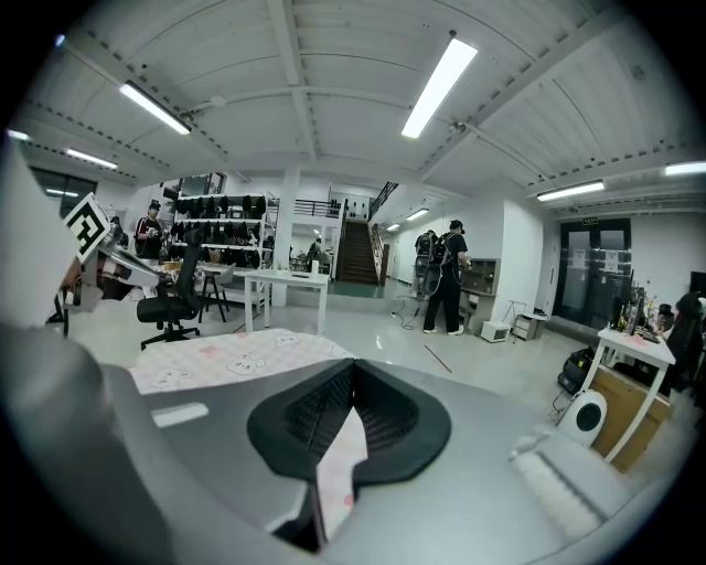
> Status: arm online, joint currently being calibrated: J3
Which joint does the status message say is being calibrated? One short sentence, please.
The joint being calibrated is J3.
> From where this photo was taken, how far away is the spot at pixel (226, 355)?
1.1ft
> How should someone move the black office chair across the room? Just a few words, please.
Roll it by its backrest.
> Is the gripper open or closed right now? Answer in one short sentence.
I can't tell for certain from this view whether the gripper is open or closed.
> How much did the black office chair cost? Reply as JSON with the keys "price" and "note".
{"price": null, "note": "The photo can't show what the chair cost."}
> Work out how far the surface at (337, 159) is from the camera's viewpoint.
8.5ft
